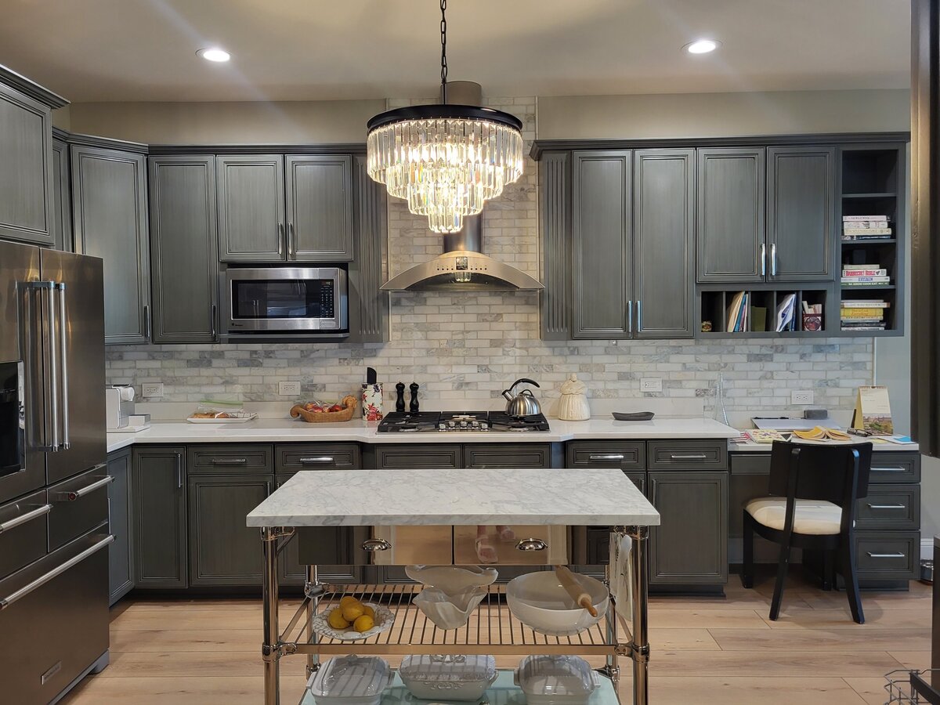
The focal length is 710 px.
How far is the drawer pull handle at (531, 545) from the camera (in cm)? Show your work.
Edge pixels: (515, 546), (548, 546)
Real size ≈ 10.0 cm
Size in pixels = 548 - 515 = 33 px
Depth = focal length * real size / size in pixels = 710 * 10.0 / 33 = 215.2 cm
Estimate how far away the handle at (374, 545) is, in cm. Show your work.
Edge pixels: (361, 546), (391, 544)
Real size ≈ 9.7 cm
Size in pixels = sqrt((391 - 361)^2 + (546 - 544)^2) = 30 px
Depth = focal length * real size / size in pixels = 710 * 9.7 / 30 = 229.6 cm
